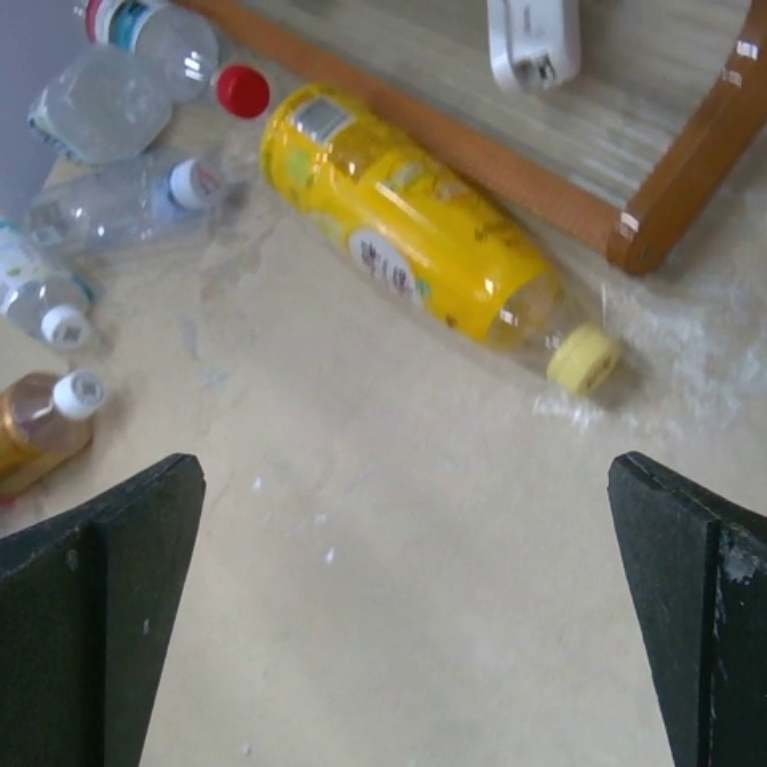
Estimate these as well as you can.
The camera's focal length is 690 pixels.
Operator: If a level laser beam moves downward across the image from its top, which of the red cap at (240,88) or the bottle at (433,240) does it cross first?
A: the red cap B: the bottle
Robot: A
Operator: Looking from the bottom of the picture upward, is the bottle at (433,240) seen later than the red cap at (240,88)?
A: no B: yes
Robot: A
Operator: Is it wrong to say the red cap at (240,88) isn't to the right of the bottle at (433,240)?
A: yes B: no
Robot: B
